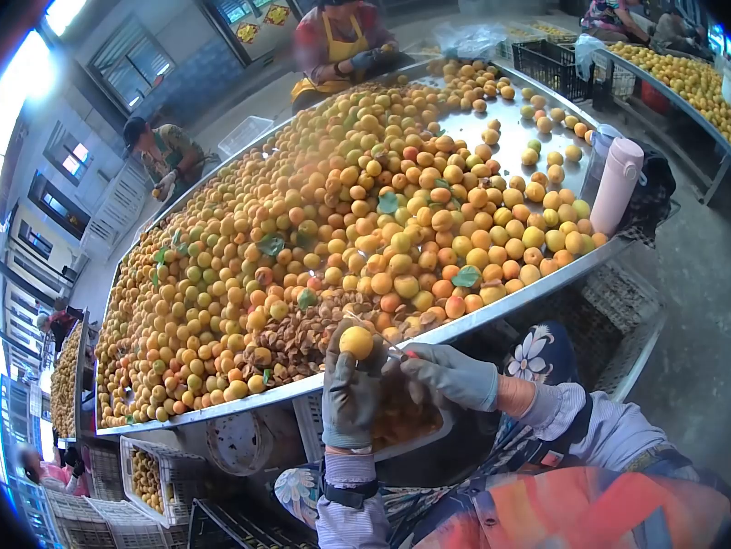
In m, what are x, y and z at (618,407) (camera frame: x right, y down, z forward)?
(0.307, 0.160, 0.207)

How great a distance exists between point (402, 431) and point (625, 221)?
2.319ft

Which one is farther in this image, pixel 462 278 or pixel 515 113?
pixel 515 113

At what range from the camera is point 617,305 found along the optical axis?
0.573 m

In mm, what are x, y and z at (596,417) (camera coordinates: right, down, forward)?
(269, 166, 212)

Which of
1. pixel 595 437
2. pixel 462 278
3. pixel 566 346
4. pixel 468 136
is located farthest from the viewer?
pixel 468 136

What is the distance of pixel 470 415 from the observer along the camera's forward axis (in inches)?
25.93

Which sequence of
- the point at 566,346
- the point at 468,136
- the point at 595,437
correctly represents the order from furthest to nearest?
the point at 468,136 > the point at 566,346 > the point at 595,437

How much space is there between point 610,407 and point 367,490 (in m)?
0.323

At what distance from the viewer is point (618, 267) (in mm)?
493

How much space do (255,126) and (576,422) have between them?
2.304 metres

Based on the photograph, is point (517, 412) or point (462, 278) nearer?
point (517, 412)

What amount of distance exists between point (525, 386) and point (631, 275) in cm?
54.0

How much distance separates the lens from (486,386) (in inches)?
10.18

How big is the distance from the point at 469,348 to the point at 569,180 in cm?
57.4

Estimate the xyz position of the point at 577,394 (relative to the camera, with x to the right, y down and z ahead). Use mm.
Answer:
(250, 141, 240)

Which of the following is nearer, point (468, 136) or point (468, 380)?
point (468, 380)

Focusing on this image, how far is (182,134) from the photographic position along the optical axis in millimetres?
1184

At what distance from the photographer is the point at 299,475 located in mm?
392

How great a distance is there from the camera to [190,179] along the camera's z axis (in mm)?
1378

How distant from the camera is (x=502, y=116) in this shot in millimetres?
679

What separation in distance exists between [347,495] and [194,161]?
67.12 inches

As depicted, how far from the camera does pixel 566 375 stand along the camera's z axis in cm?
33.2
